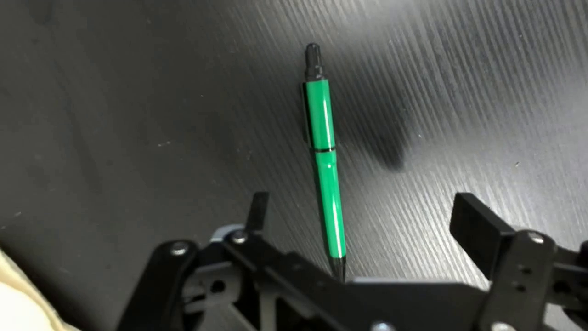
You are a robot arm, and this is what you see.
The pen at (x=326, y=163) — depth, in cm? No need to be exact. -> 18
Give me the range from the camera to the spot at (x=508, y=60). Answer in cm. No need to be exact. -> 18
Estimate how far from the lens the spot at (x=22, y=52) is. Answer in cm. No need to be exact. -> 17
